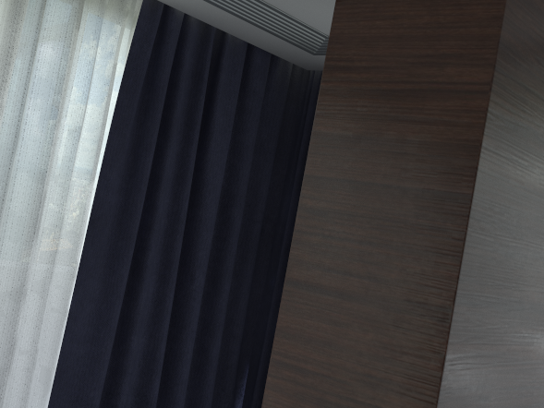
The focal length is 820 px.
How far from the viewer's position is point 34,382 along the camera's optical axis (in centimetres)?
311

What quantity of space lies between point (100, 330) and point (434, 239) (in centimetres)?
172

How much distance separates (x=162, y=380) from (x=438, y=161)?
2.06 m

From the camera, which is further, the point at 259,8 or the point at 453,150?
the point at 259,8

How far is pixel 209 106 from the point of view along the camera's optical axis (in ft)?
11.8

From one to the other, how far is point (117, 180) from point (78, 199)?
190mm

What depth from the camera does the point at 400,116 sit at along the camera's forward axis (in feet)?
6.78

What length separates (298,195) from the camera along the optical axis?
3.99m

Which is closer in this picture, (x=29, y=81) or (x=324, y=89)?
(x=324, y=89)

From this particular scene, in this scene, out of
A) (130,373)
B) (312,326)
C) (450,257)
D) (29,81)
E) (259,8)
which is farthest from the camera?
(130,373)

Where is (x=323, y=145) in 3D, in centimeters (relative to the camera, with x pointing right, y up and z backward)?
(14, 16, -220)

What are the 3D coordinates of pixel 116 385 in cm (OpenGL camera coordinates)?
(-64, -75, -337)

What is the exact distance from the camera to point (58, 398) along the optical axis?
124 inches

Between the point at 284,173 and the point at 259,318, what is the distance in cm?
73

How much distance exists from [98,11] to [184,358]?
1.53 meters

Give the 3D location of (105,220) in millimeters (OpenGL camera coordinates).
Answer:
(-655, -63, -3212)

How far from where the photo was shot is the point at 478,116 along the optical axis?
1938 millimetres

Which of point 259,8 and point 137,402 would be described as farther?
point 137,402

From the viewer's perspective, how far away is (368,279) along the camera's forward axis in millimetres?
2059

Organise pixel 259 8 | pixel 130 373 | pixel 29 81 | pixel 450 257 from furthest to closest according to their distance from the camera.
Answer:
pixel 130 373 → pixel 259 8 → pixel 29 81 → pixel 450 257

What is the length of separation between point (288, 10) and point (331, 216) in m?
1.16

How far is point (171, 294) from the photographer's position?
3480 mm

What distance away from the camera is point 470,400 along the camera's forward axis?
205 centimetres
